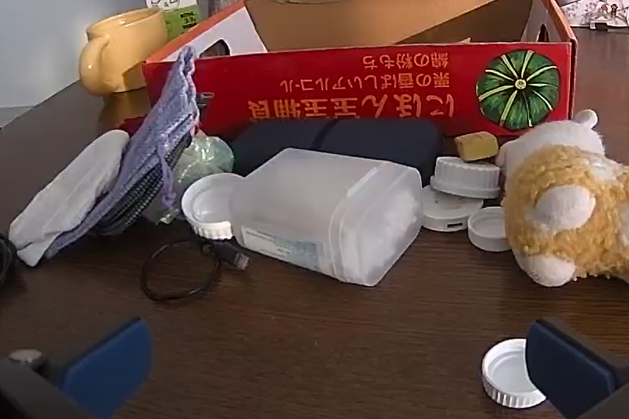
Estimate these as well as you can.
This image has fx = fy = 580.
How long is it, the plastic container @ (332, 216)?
3.9 in

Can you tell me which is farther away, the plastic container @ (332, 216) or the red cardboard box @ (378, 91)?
the red cardboard box

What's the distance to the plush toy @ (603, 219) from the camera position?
9.1 in

